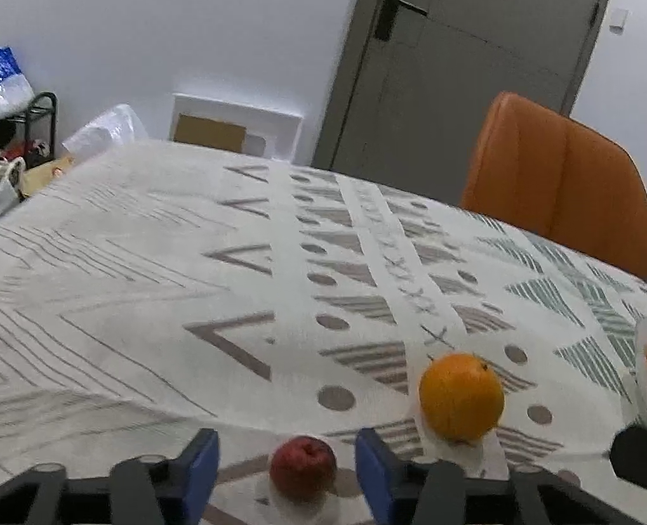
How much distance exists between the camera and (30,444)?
140 mm

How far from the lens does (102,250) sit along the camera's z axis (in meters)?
0.263

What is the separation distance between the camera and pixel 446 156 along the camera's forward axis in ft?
5.558

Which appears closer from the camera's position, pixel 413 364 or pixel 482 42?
pixel 413 364

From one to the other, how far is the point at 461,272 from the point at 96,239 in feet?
0.880

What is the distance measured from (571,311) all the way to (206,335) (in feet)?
1.030

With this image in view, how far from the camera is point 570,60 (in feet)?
4.946

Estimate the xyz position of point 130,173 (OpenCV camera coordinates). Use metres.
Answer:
(-0.162, -0.080, 0.374)

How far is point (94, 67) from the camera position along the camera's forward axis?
1476 millimetres

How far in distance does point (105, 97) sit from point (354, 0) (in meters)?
0.940

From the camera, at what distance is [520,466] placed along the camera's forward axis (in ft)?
0.664

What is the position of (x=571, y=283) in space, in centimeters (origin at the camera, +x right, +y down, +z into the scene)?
(24.8, 1.3, 42.5)

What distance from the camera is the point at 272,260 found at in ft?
0.982

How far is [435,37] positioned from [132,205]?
1.482 m

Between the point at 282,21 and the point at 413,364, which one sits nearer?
the point at 413,364

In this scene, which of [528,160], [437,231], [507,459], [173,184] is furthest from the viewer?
[528,160]

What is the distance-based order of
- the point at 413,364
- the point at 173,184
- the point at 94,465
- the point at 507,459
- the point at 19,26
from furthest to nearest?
1. the point at 19,26
2. the point at 173,184
3. the point at 413,364
4. the point at 507,459
5. the point at 94,465

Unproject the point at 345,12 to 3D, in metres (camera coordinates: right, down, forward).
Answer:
(0.085, -0.857, 1.449)

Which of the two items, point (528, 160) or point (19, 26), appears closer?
point (528, 160)

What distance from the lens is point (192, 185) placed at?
14.98 inches

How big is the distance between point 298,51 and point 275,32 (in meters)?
0.103

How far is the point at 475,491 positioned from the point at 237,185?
0.351 m

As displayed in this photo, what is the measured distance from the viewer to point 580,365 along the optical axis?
29.7cm
